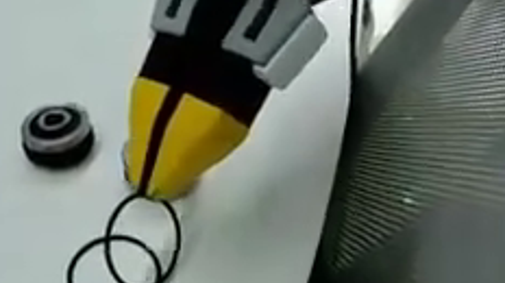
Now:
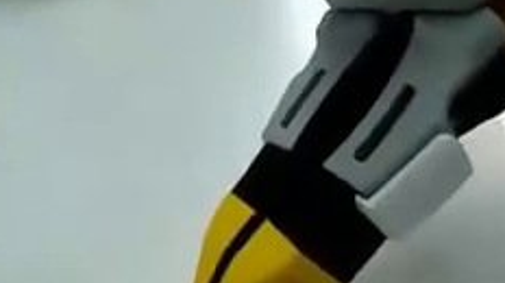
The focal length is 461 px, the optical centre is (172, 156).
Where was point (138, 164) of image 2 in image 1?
[74, 39]
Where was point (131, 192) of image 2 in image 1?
[67, 54]
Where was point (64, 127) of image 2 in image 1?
[31, 20]
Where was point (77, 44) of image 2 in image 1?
out of view
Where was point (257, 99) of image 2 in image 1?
out of view
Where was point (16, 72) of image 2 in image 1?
out of view
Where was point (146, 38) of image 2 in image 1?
out of view
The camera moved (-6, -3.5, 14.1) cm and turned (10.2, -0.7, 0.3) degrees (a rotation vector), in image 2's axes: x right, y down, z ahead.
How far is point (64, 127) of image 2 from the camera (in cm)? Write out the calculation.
In image 1: (31, 20)
Lens distortion: too large to triangulate
Estimated depth ≈ 28.9 cm
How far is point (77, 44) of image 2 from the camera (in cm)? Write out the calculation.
In image 1: out of view, so can't triangulate
Estimated depth ≈ 43.2 cm
